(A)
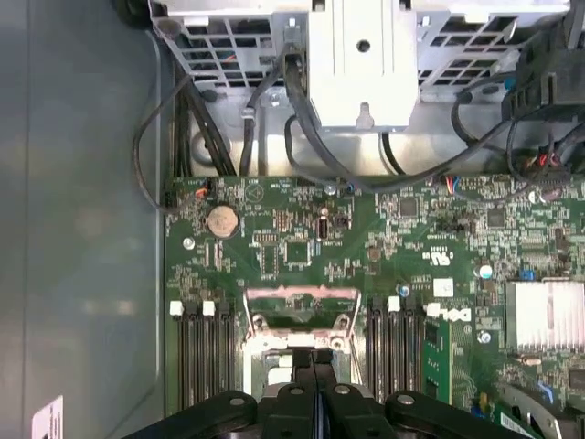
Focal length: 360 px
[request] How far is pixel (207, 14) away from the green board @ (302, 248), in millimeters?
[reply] Straight line: 143 mm.
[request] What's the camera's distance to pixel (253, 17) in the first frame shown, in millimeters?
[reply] Maybe 169 mm.
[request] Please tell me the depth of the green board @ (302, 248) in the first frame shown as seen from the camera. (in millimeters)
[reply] The green board @ (302, 248) in the first frame shown sits about 241 mm away.
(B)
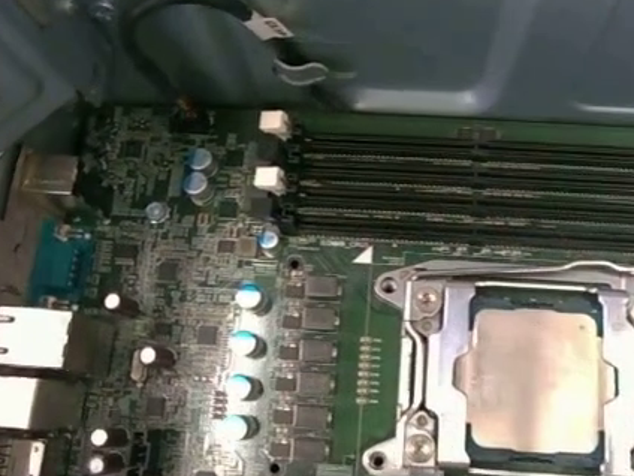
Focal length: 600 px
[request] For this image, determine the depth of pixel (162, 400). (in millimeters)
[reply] Close to 194 mm.
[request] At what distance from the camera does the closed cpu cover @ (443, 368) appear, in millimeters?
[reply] Its depth is about 180 mm.
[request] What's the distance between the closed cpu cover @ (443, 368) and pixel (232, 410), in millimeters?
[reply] Around 68 mm.
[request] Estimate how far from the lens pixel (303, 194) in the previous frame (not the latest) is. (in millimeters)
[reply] The depth is 242 mm.
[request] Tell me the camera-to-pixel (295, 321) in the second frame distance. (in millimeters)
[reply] Depth: 195 mm.
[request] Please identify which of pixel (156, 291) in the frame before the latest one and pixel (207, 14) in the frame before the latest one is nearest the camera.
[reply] Pixel (207, 14) in the frame before the latest one sits closer.
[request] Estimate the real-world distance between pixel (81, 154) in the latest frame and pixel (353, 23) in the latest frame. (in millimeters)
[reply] approx 109 mm
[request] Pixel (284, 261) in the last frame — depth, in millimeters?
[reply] 202 mm or so.
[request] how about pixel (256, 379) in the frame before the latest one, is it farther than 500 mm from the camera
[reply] No.
